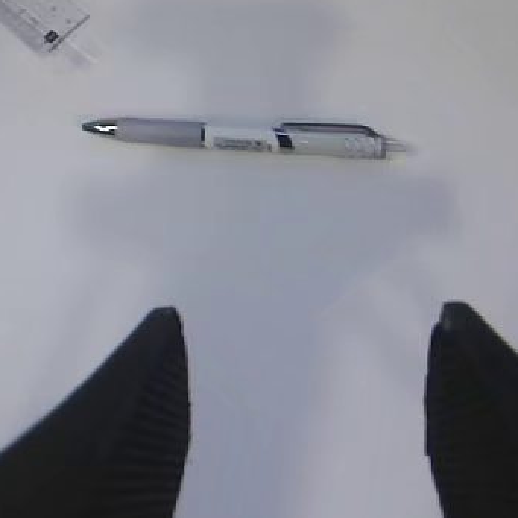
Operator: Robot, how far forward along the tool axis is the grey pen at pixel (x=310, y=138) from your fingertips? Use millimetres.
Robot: 217 mm
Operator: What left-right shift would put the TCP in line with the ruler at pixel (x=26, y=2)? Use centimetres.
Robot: 12.6 cm to the left
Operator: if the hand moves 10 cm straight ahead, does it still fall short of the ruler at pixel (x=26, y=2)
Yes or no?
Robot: Yes
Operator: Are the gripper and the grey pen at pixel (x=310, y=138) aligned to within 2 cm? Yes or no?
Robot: No
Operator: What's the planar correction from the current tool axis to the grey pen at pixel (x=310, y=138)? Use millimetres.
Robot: 7 mm to the right and 55 mm down
